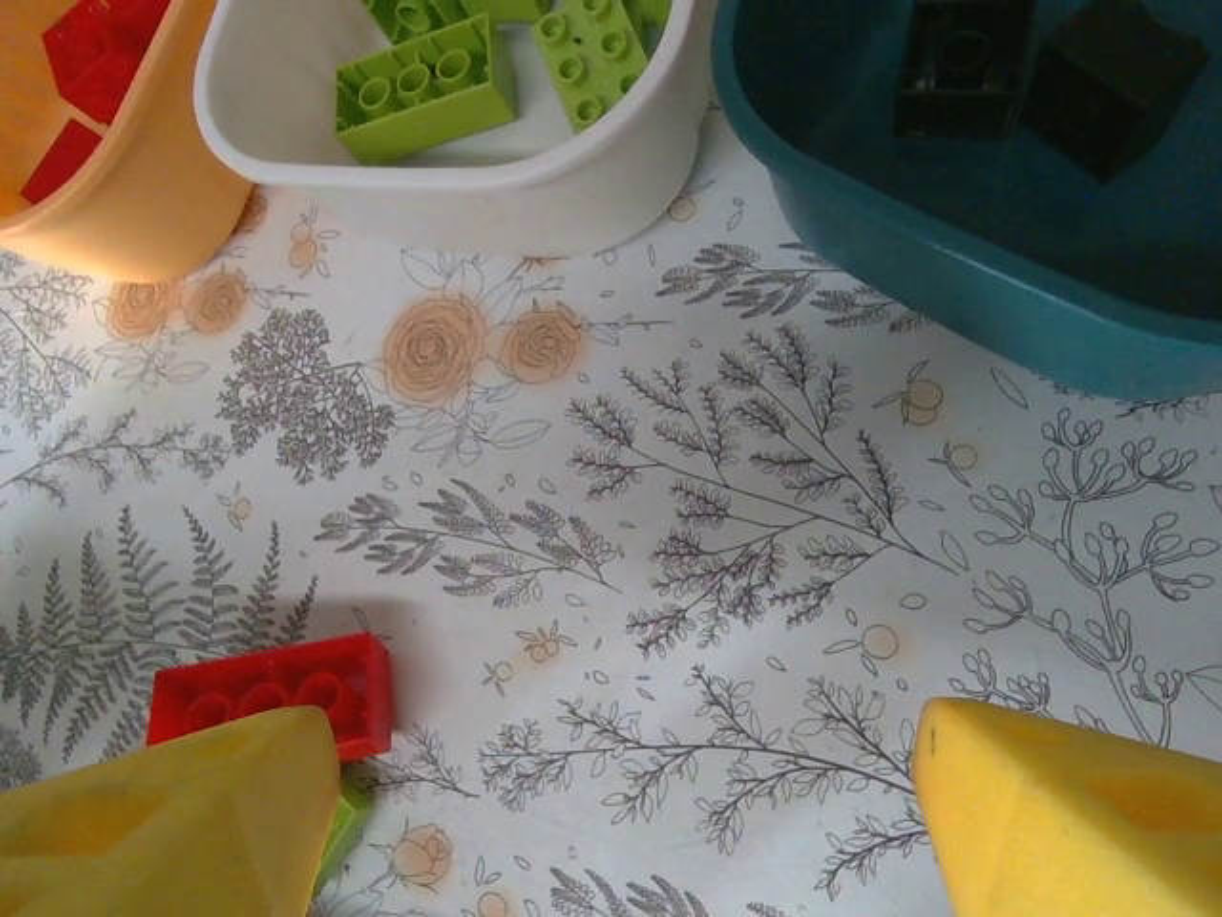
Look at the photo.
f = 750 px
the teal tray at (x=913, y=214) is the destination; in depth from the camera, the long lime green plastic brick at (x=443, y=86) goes closer
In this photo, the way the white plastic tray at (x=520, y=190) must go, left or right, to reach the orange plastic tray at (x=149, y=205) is left.
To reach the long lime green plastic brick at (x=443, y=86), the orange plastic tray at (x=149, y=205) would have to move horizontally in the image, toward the right.
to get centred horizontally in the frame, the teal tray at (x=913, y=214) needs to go left.
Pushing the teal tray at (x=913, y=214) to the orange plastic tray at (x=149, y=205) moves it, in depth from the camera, farther
